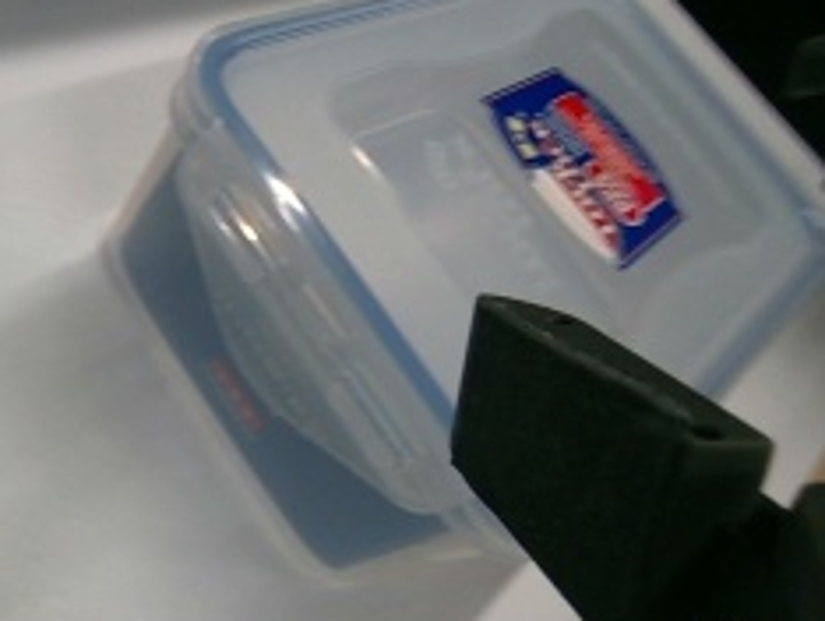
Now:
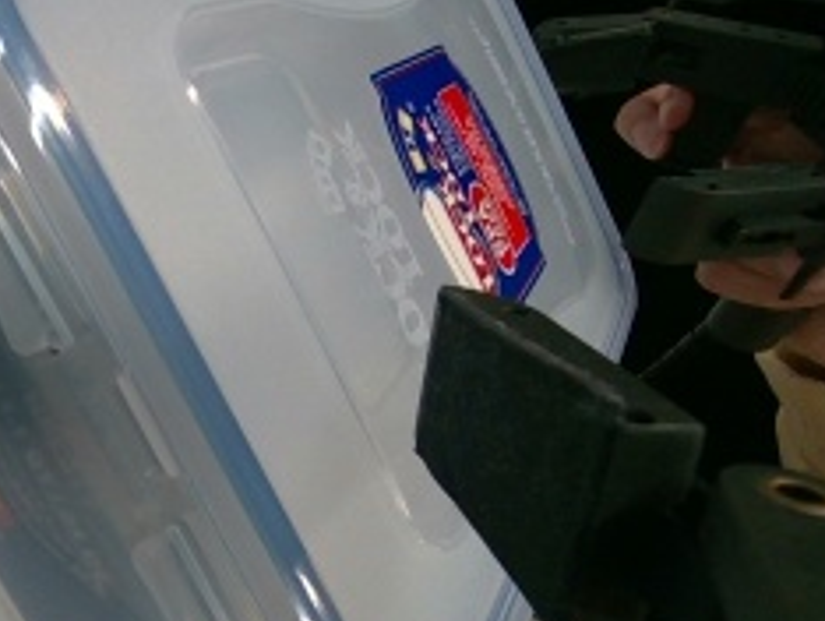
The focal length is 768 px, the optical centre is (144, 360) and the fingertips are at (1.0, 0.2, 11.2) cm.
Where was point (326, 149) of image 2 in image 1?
[441, 150]
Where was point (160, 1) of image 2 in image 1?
[317, 81]
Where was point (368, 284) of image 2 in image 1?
[481, 230]
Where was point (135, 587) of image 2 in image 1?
[340, 424]
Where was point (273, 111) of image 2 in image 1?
[401, 133]
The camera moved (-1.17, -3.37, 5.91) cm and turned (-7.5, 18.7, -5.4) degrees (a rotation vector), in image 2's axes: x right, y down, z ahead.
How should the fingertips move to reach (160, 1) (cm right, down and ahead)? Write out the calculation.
Match in image 1: (317, 81)
Lens distortion: small
Corrected for the turn = (317, 81) rotated by (7.5, -18.7, 5.4) degrees = (97, -24)
Shift in x = 97 − 160 = -63 px
Pixels from centre = 97 − 144 = -47 px
Depth = (focal length × move right − pixels from centre × move ahead) / shift = (768 × (-1.17) − (-47) × 5.91) / (-63) = (-898.56 − (-277.77)) / (-63) = -620.79 / (-63) = 9.9 cm
Right of the camera = (x − centre x) × depth / focal length = (160 − 144) × 9.9 / 768 = 0.2 cm
Down from the camera = (y − centre y) × depth / focal length = (1 − 360) × 9.9 / 768 = -4.6 cm
From the fingertips = (right, down, depth) − fingertips = (0.2, -4.6, 9.9) − (1.0, 0.2, 11.2) = (-0.8, -4.8, -1.3) cm
Would closing now pinch that exact spot? no
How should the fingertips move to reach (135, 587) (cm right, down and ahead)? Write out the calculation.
Match in image 1: (340, 424)
Lens distortion: small
Corrected for the turn = (340, 424) rotated by (7.5, -18.7, 5.4) degrees = (83, 328)
Shift in y = 328 − 587 = -259 px
Pixels from centre = 328 − 360 = -32 px
Depth = (focal length × move down − pixels from centre × move ahead) / shift = (768 × (-3.37) − (-32) × 5.91) / (-259) = (-2588.16 − (-189.12)) / (-259) = -2399.04 / (-259) = 9.3 cm
Right of the camera = (x − centre x) × depth / focal length = (135 − 144) × 9.3 / 768 = -0.1 cm
Down from the camera = (y − centre y) × depth / focal length = (587 − 360) × 9.3 / 768 = 2.7 cm
From the fingertips = (right, down, depth) − fingertips = (-0.1, 2.7, 9.3) − (1.0, 0.2, 11.2) = (-1.1, 2.5, -1.9) cm
Would closing now pinch that exact spot? no
